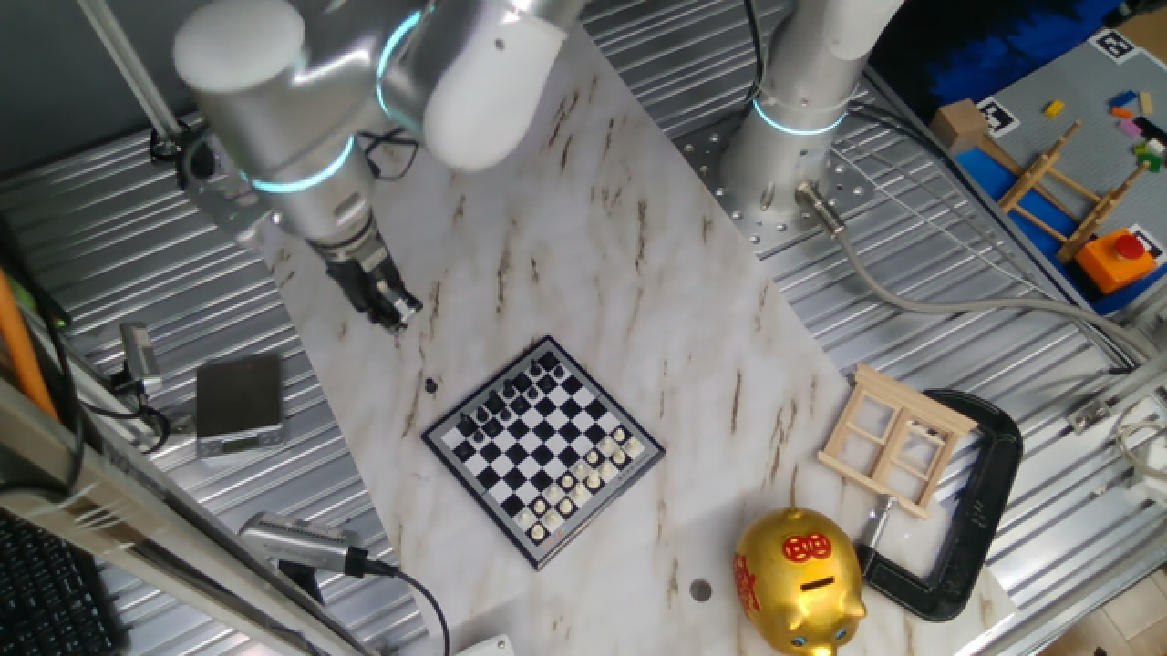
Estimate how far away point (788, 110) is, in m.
1.051
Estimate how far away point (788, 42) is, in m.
0.984
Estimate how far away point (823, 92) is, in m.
1.013
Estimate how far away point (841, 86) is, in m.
1.012
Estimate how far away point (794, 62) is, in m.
0.992
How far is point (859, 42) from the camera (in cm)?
94.9
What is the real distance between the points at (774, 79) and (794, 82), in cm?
3.0
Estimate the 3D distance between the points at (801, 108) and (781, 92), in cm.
3.2
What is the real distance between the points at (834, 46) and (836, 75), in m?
0.052
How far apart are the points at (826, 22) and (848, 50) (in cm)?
5.7
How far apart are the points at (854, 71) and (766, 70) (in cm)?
10.5
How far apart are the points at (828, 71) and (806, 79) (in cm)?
2.7
